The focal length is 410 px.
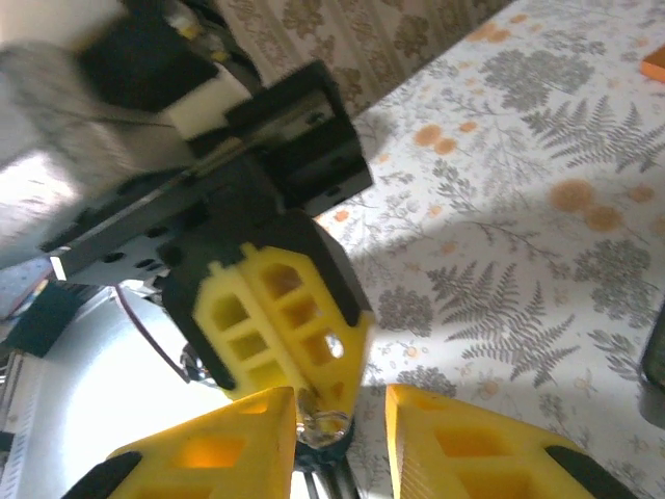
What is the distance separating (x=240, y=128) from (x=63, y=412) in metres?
0.709

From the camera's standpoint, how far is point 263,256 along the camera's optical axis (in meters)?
0.117

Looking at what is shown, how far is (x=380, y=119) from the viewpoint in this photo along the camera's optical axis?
63.8 cm

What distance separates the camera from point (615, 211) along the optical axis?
374 mm

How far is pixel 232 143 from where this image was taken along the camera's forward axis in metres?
0.122

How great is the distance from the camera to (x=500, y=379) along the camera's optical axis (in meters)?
0.345

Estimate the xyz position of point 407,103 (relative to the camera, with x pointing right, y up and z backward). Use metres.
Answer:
(0.112, 0.225, -0.625)

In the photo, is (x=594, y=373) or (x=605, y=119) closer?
(x=594, y=373)

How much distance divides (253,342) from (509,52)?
60.6cm

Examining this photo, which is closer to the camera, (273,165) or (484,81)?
(273,165)

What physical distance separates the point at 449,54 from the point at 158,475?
0.707 m

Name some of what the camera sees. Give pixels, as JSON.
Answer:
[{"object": "key ring", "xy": [330, 424]}]

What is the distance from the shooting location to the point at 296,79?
0.119 metres

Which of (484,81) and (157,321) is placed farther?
(157,321)

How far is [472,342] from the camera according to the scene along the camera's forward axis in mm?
375

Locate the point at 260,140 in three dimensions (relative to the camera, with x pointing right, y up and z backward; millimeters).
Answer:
(-23, 33, -123)

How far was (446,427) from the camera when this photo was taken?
7.1cm

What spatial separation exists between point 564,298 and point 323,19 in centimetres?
54.1
